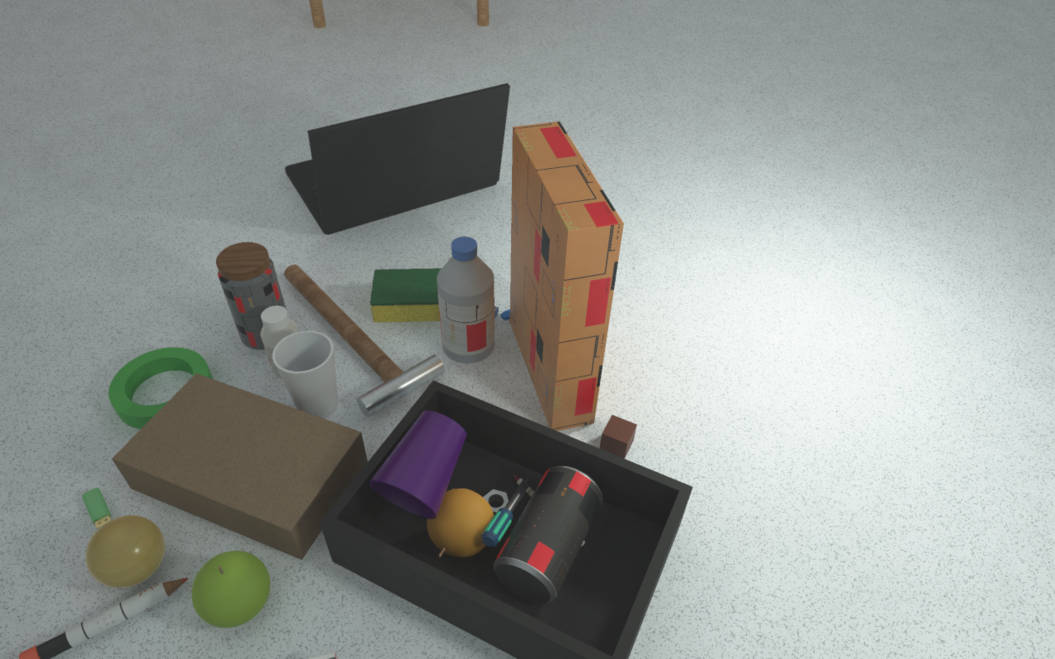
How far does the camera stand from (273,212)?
3.747 ft

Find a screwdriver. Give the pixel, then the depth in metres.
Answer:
[504,516], 0.697 metres

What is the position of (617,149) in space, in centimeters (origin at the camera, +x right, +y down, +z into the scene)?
(16.5, -32.9, 130.9)

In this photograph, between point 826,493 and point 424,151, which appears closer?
point 826,493

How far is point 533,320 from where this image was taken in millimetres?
832

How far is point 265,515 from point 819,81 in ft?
4.608

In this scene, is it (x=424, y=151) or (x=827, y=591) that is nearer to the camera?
(x=827, y=591)

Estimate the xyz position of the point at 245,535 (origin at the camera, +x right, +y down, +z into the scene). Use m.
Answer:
(-0.289, 0.211, 0.735)

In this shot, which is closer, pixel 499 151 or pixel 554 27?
pixel 499 151

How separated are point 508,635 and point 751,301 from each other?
598 millimetres

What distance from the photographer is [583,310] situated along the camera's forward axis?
2.344ft

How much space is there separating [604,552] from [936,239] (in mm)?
793

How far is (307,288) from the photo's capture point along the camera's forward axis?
0.978 meters

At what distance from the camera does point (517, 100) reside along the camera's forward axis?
4.699 ft

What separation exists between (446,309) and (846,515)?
50.5 cm

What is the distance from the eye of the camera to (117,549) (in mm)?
657

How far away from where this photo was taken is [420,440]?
68.2cm

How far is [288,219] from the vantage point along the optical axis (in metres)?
1.129
